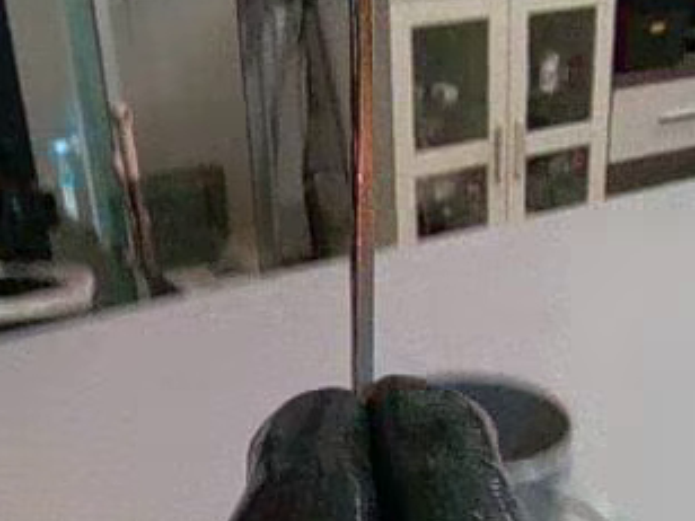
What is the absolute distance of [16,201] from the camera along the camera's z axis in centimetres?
94.6

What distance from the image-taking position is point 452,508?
7.1 centimetres

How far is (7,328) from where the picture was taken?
2.524ft

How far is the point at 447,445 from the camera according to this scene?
81mm

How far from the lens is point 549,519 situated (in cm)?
31.6

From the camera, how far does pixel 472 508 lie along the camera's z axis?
0.231ft

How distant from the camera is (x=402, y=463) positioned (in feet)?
0.262
